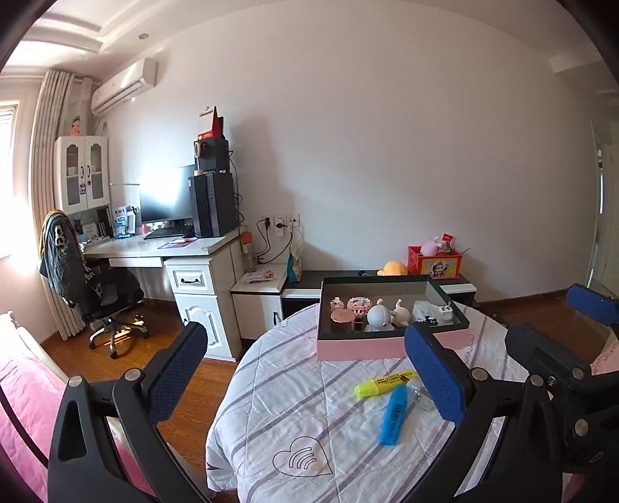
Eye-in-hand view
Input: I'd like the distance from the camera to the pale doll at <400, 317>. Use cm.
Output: Approx. 43.0 cm
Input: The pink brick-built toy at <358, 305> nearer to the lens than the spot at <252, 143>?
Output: Yes
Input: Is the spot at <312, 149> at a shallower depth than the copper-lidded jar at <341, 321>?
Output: No
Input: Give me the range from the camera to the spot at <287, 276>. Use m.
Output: Approx. 1.469 m
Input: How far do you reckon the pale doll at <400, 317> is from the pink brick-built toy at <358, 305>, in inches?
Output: Approx. 3.5 in
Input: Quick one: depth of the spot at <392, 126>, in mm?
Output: Approx. 1309 mm
